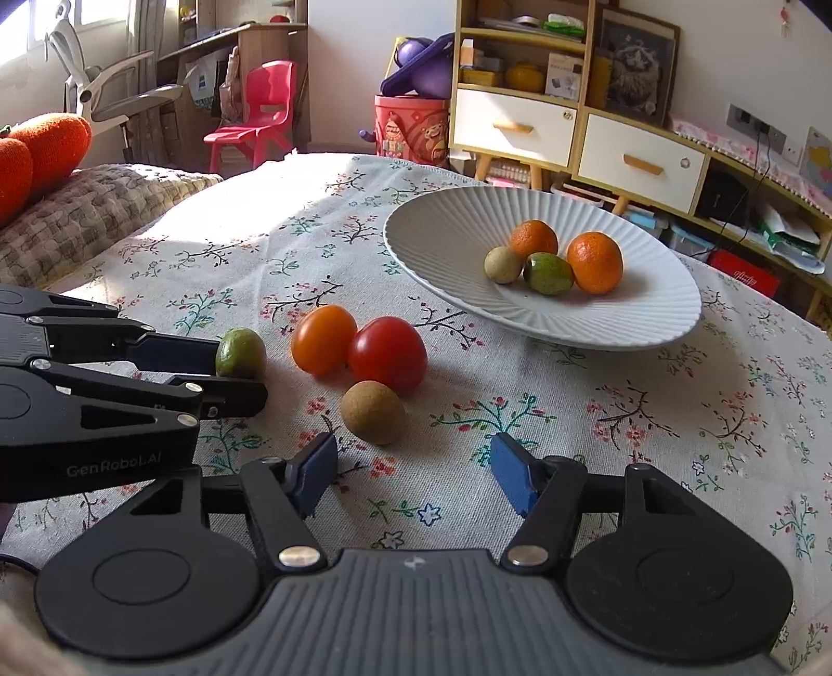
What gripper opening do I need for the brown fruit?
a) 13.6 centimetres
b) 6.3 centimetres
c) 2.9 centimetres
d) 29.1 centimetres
c
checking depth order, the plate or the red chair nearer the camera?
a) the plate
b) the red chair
a
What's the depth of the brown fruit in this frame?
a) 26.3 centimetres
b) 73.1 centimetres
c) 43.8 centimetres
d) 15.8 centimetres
d
